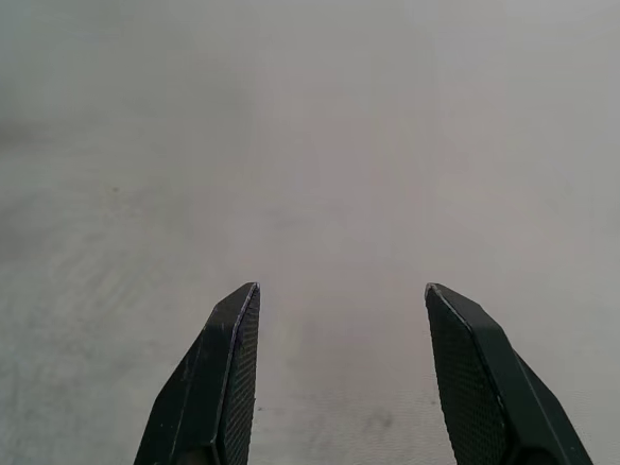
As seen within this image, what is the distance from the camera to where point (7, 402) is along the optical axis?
0.490 feet

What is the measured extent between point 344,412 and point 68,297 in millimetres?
125

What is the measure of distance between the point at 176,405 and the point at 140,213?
0.153 meters

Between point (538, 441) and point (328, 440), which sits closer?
point (538, 441)

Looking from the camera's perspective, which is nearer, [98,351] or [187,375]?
[187,375]

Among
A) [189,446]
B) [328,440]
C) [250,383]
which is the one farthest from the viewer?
[328,440]

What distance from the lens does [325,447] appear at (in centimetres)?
13.2

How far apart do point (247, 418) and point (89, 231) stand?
0.495 ft

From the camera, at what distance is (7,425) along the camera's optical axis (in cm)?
14.5

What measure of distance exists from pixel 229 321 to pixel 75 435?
4.19 inches

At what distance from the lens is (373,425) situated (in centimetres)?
13.2

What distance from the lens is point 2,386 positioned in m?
0.152

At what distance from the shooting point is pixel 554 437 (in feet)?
0.200

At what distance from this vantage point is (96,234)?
7.58 inches

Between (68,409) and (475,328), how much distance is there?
0.145 metres

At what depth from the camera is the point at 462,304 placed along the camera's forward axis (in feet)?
0.292

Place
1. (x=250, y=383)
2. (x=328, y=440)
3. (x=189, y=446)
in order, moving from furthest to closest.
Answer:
1. (x=328, y=440)
2. (x=250, y=383)
3. (x=189, y=446)

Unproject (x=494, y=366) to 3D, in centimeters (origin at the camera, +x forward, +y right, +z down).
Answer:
(7.1, 3.1, 2.3)

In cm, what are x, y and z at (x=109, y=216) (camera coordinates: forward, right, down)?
(19.9, -9.7, -0.8)

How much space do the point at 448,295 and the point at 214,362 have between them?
0.173ft

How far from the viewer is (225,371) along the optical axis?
7.0 cm

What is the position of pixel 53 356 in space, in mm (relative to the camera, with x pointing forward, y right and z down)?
(160, -101, 49)
